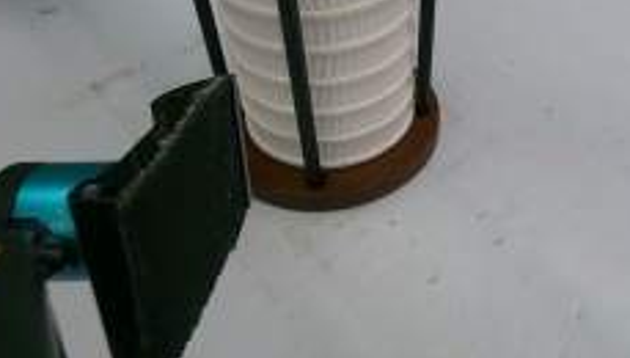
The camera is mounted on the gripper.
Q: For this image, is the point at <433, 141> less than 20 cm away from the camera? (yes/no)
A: No.
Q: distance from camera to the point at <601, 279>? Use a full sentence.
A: Measured from the camera, the point at <601, 279> is 22.0 cm away.
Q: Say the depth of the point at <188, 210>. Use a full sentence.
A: The camera's distance to the point at <188, 210> comes out to 8.8 cm.
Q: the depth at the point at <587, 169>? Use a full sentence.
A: The camera's distance to the point at <587, 169> comes out to 25.8 cm.
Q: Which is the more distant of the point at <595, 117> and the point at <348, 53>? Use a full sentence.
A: Comparing the point at <595, 117> with the point at <348, 53>, the object at greater depth is the point at <595, 117>.
